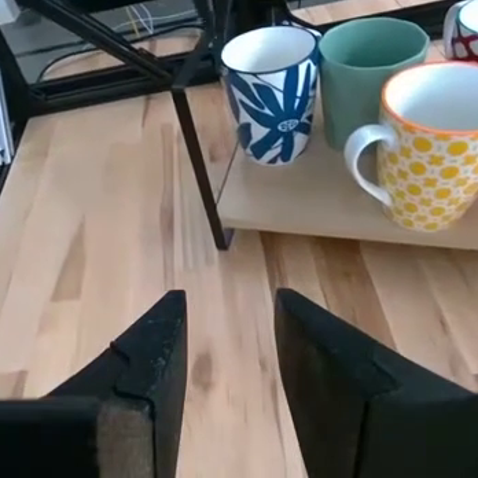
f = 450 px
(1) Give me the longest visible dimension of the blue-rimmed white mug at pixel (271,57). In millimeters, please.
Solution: Roughly 123 mm
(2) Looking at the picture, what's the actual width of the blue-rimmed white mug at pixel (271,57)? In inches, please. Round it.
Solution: Roughly 3 in
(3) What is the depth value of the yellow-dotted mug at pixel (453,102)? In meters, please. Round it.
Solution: Roughly 0.32 m
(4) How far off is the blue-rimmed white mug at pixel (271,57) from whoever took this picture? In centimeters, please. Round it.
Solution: Roughly 40 cm
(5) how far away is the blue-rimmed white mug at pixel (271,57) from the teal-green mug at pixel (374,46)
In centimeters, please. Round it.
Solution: Roughly 10 cm
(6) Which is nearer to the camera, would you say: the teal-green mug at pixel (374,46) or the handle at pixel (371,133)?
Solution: The handle
